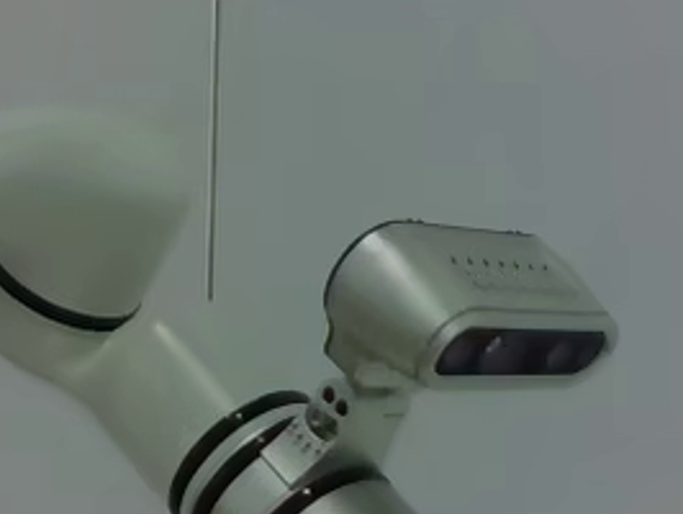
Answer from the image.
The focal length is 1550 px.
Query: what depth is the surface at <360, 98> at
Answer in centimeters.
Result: 76.5 cm
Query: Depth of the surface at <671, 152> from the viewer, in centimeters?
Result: 79.6 cm
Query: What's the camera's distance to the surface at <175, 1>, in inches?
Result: 29.4 in
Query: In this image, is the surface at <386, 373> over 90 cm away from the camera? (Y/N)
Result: N
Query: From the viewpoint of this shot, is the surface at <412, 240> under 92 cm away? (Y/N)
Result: Y
